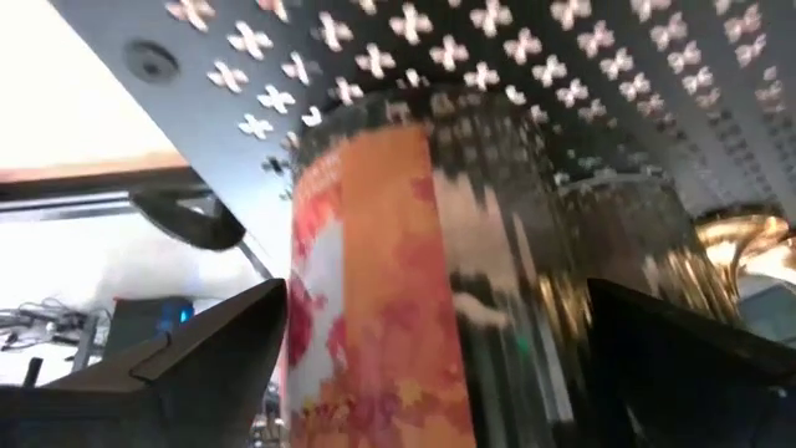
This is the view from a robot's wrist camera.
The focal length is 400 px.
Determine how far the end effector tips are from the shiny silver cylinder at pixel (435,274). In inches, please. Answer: 1.5 inches
